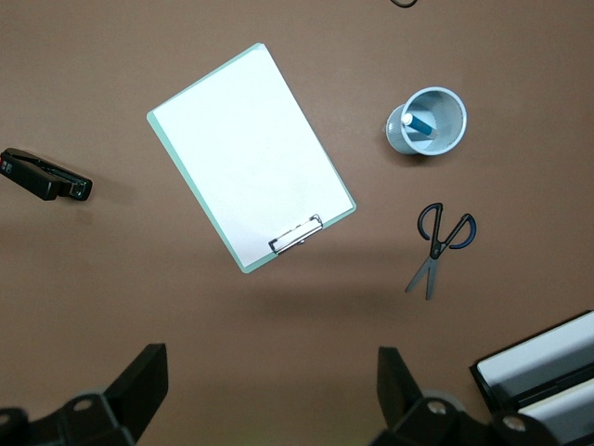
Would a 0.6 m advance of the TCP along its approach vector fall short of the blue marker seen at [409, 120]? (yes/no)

no

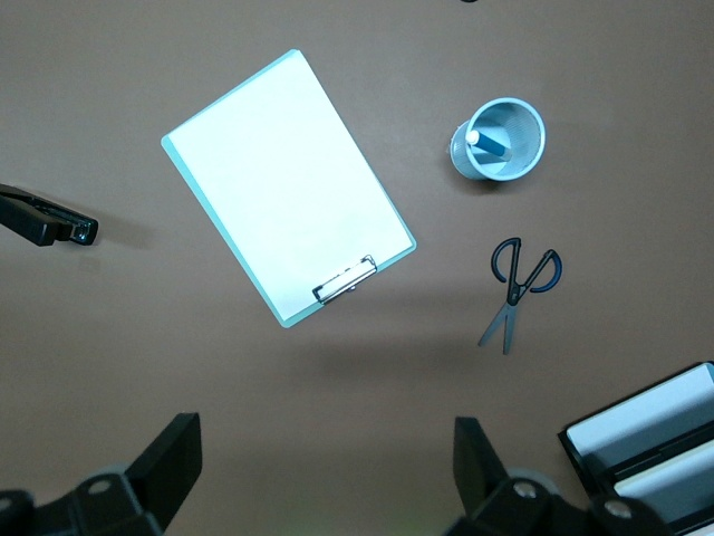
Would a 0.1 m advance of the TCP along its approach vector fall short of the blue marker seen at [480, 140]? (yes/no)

yes

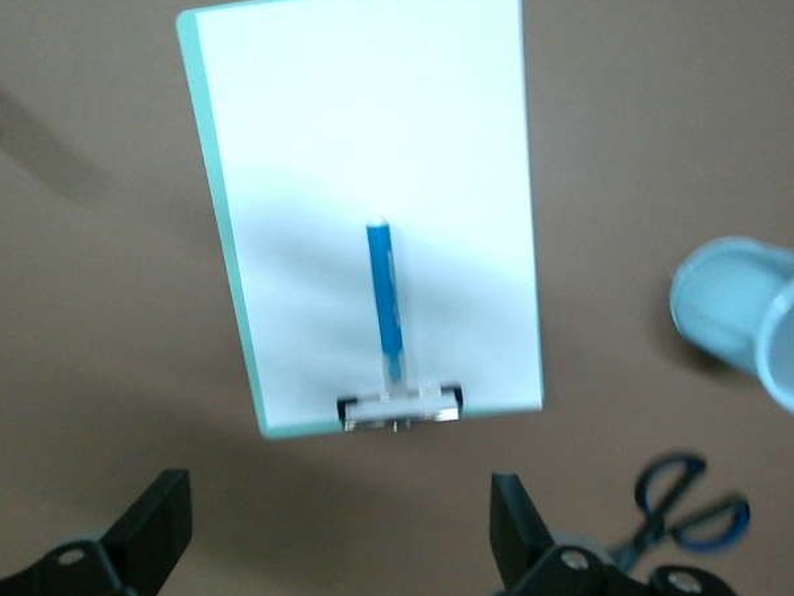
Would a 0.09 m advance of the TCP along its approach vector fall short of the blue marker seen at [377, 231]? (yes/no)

yes

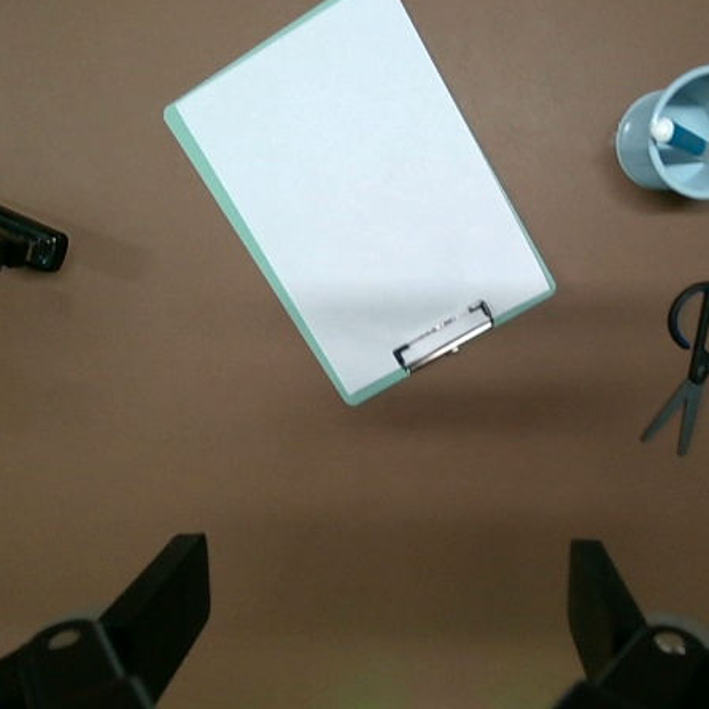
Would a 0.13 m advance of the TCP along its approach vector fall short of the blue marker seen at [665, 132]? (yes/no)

yes

